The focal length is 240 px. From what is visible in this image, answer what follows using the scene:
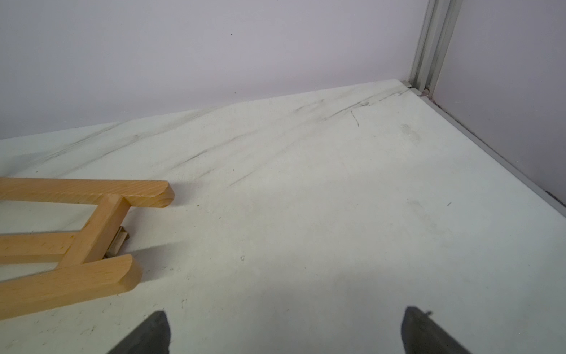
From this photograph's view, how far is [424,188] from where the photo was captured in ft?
0.747

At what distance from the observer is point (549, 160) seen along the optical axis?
26.4 centimetres

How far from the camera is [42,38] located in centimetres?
31.4

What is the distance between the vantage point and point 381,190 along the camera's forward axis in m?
0.229

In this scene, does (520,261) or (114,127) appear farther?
(114,127)

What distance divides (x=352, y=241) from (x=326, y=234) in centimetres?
2.1

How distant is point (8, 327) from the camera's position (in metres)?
0.163

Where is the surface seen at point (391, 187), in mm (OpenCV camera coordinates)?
(103, 9, 231)

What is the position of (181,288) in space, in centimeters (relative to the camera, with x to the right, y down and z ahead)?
(-7.5, 7.7, 17.6)

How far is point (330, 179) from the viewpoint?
0.245 metres

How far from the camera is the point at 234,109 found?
1.183 feet

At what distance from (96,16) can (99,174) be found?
190 millimetres

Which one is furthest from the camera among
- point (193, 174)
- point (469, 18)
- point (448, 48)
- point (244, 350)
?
point (448, 48)

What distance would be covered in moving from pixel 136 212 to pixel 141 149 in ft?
0.345

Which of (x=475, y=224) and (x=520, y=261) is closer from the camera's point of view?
(x=520, y=261)

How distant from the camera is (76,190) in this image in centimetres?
21.8

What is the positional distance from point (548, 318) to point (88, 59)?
1.712 feet

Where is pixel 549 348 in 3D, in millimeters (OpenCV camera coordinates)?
(151, 91, 136)

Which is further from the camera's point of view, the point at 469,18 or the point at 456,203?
the point at 469,18

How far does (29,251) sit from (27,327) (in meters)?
0.056

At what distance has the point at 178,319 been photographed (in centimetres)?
16.0

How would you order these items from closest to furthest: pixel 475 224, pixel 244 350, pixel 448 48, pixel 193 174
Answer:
pixel 244 350, pixel 475 224, pixel 193 174, pixel 448 48

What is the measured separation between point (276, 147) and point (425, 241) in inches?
6.89
